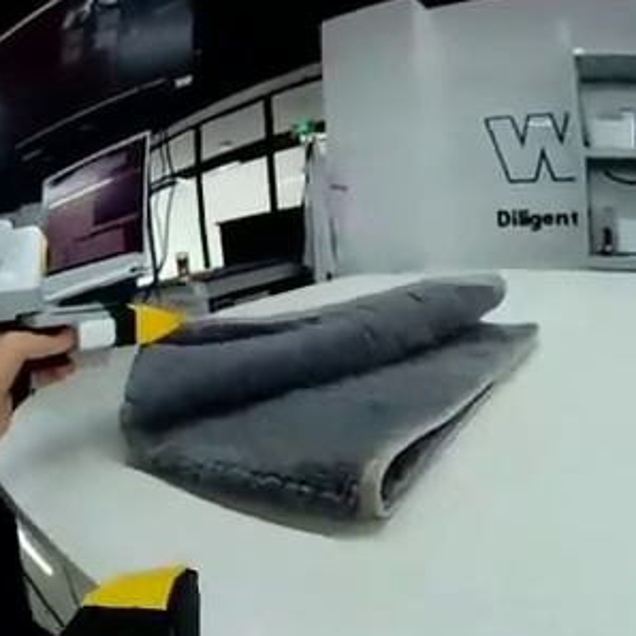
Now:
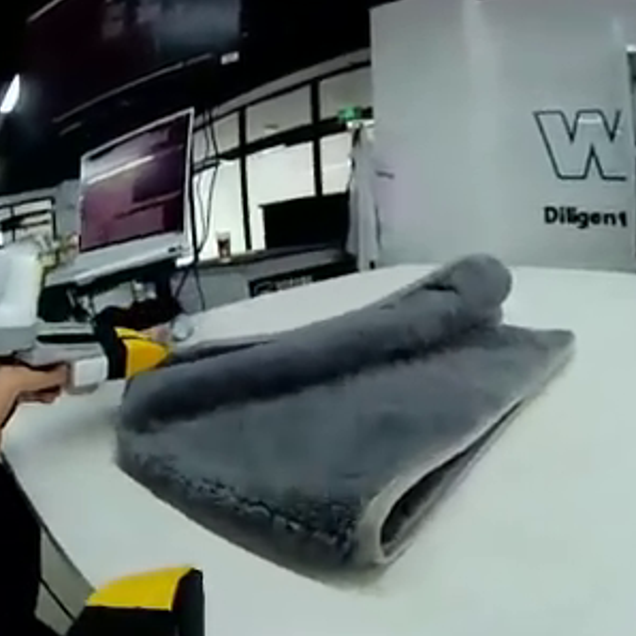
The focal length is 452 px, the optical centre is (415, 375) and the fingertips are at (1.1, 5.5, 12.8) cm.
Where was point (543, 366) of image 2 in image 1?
[510, 354]
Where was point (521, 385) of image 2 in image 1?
[493, 369]
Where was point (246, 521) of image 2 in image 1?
[257, 491]
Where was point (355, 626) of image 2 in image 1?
[356, 582]
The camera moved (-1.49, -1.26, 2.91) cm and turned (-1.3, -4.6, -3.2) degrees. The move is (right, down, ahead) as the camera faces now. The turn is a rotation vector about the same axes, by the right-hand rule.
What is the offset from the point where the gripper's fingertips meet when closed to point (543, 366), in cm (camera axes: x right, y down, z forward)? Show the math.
Same point in image 1: (510, 354)
Lens distortion: too large to triangulate
Depth by eye ≈ 35.4 cm
Right of the camera ≈ 10.3 cm
Down from the camera ≈ -0.8 cm
From the fingertips = (right, down, depth) - fingertips = (10.3, -0.8, 35.4) - (1.1, 5.5, 12.8) = (9.2, -6.3, 22.6) cm
Between the fingers? no
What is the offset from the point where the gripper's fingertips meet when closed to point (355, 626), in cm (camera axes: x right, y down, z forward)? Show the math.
Same point in image 1: (356, 582)
Lens distortion: too large to triangulate
Depth by eye ≈ 14.0 cm
Right of the camera ≈ -2.1 cm
Down from the camera ≈ 8.8 cm
From the fingertips = (right, down, depth) - fingertips = (-2.1, 8.8, 14.0) - (1.1, 5.5, 12.8) = (-3.2, 3.3, 1.2) cm
Between the fingers? no
